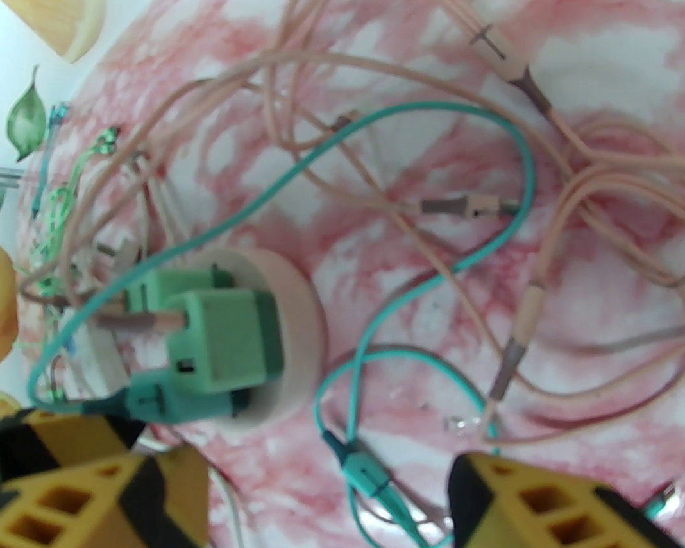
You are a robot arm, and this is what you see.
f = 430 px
**Question:** Camera-wise, point (258, 13) or point (380, 341), which is closer? Answer in JSON.
**Answer:** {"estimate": "point (380, 341)"}

**Question:** Which is farther away in this picture, point (634, 149) or point (185, 129)? Answer in JSON.
**Answer:** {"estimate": "point (185, 129)"}

**Question:** What distance separates point (154, 158) from the camera, in centimetres? Answer in JSON.
**Answer:** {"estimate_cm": 30.3}

